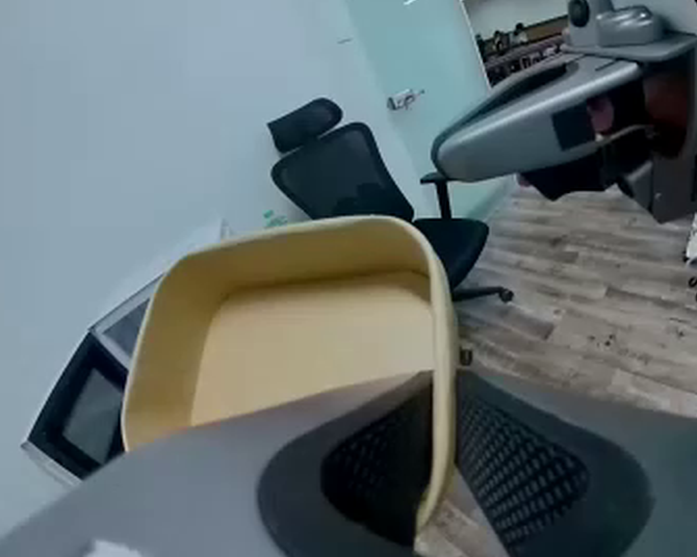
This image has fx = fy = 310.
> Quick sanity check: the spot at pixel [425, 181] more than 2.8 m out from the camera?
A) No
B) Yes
A
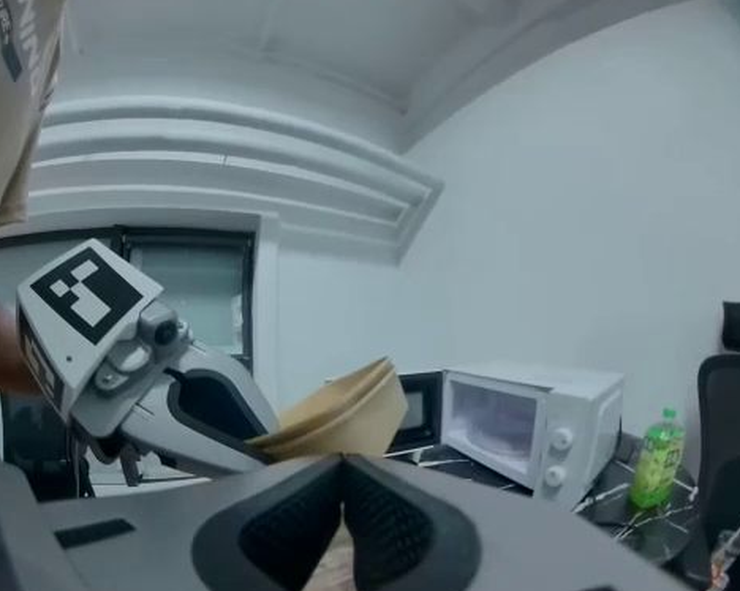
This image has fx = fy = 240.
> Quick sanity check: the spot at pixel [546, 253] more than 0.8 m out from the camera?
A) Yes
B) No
A
